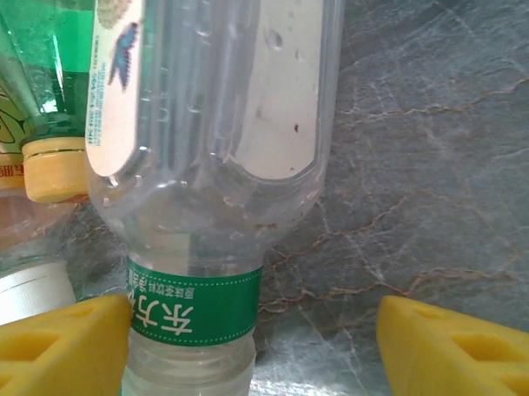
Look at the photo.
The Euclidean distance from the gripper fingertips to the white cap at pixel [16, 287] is 8 cm.
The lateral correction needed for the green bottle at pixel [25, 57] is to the left.
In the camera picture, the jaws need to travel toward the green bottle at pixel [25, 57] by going up.
